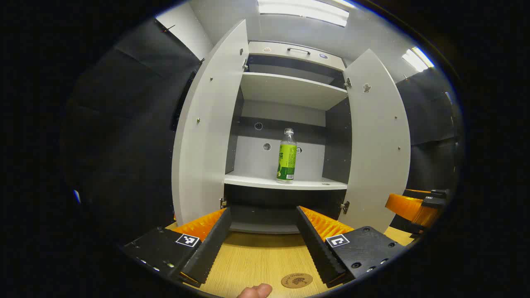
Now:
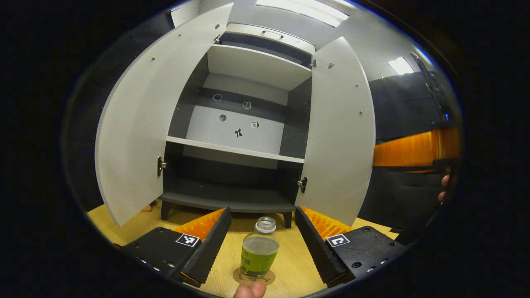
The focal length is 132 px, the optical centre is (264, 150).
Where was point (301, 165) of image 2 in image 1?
[344, 191]
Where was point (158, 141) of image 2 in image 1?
[218, 186]
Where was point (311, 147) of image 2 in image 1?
[353, 175]
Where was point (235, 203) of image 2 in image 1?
[284, 225]
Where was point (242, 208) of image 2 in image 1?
[294, 232]
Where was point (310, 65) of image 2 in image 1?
[345, 85]
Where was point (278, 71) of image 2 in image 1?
[314, 95]
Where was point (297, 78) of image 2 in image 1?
[333, 99]
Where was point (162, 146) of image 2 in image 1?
[221, 189]
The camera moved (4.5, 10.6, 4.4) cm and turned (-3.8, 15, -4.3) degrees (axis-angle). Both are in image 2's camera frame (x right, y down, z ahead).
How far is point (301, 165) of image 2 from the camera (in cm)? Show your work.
Same point in image 1: (344, 191)
Lens distortion: too large to triangulate
Depth ≈ 46.7 cm
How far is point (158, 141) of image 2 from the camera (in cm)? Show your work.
Same point in image 1: (218, 186)
Lens distortion: too large to triangulate
Depth ≈ 24.6 cm
